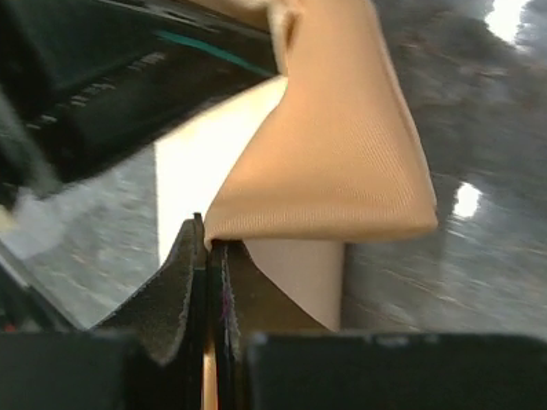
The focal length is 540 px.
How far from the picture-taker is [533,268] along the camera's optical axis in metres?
0.15

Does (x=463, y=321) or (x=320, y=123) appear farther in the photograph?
(x=463, y=321)

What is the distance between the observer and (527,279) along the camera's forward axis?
0.15m

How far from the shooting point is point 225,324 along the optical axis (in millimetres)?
82

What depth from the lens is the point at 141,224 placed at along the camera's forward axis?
28.6cm

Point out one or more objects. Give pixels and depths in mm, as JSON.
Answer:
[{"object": "napkin", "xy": [332, 143], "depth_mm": 121}]

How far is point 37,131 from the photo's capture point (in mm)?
144

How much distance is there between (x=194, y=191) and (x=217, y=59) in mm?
65

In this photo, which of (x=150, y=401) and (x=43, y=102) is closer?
(x=150, y=401)

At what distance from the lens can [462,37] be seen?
0.14 meters

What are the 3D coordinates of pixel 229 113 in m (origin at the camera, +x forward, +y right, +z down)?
(0.187, -0.016, -0.032)

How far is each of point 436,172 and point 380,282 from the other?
0.05 m

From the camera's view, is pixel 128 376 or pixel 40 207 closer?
pixel 128 376

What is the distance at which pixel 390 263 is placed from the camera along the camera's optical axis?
0.18 meters

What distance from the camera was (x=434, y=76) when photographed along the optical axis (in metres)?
0.15

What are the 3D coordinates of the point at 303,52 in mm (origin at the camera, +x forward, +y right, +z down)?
(134, 8, -38)

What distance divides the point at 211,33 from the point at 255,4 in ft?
0.06
